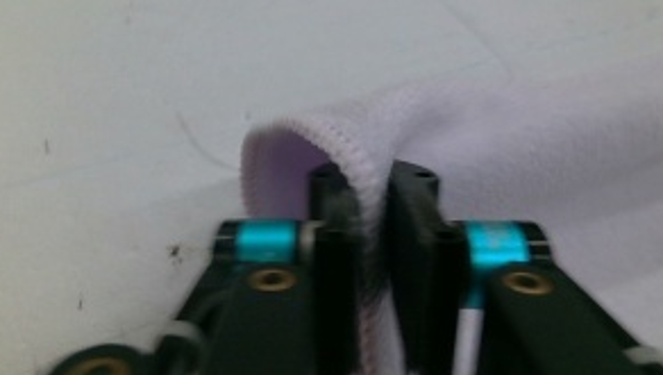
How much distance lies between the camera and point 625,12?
0.897ft

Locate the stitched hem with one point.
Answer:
(316, 130)

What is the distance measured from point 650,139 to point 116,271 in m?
0.194

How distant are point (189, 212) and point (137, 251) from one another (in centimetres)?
1.9

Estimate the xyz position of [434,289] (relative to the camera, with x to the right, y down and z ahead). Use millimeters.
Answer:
(16, 16, 77)

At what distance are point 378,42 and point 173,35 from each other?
8.6cm

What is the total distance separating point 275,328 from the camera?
6.1cm

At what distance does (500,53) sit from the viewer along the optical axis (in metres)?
0.225

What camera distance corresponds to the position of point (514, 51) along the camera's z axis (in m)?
0.229

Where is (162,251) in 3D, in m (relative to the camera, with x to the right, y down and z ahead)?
(-0.047, 0.018, 0.136)

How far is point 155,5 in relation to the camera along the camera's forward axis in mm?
205

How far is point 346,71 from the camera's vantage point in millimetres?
198

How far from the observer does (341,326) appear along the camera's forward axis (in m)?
0.083

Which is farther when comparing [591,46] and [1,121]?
[591,46]

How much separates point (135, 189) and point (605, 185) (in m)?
0.164

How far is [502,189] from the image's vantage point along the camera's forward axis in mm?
167

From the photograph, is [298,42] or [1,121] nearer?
[1,121]

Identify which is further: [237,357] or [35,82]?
[35,82]
